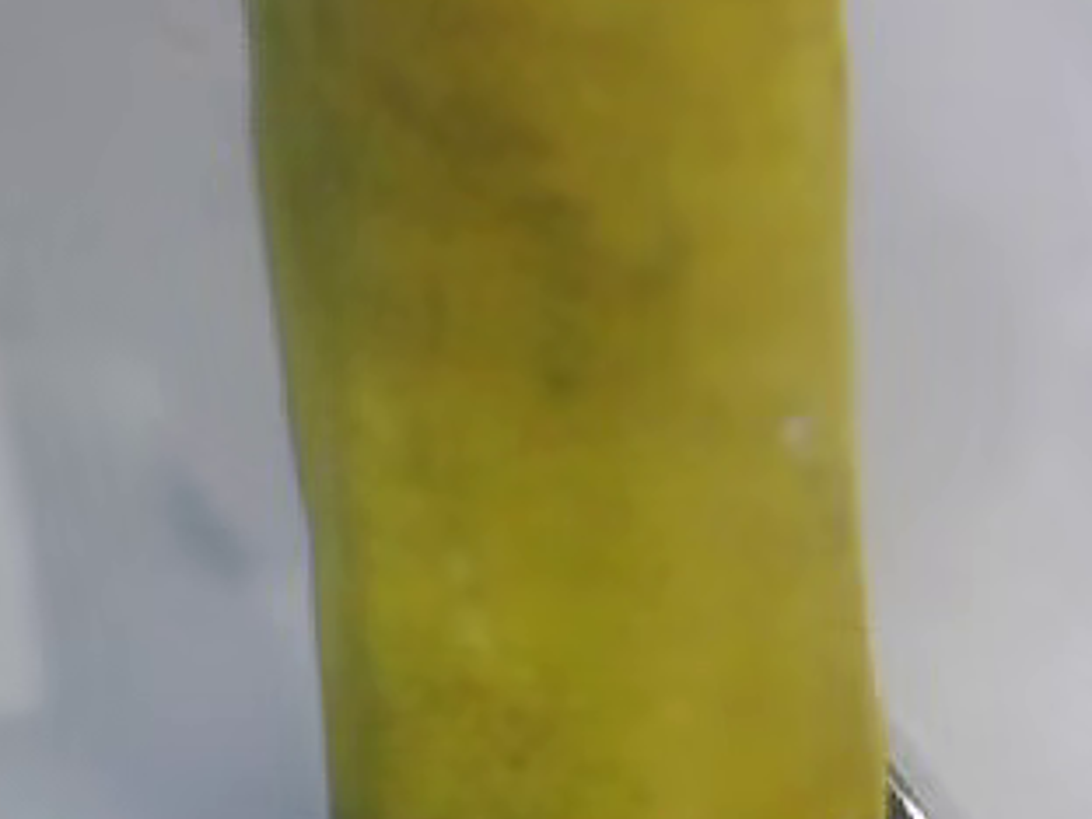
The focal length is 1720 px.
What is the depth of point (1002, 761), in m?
0.178
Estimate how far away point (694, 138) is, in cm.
9.7
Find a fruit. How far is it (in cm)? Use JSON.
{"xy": [572, 446], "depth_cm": 9.7}
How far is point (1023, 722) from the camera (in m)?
0.179
